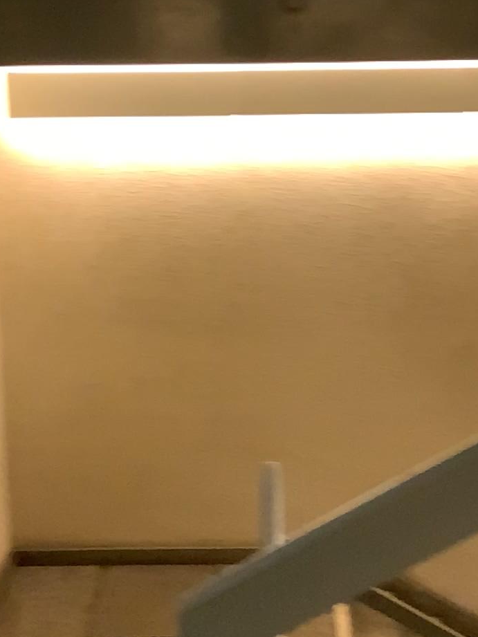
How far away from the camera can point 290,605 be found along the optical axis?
1.19m

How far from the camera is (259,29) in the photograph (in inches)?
153

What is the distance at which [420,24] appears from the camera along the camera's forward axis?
3.85 m

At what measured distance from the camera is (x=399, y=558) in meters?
1.15

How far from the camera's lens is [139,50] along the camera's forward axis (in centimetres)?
389

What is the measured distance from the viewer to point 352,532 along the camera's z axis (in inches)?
45.9

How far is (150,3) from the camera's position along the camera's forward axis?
387 cm
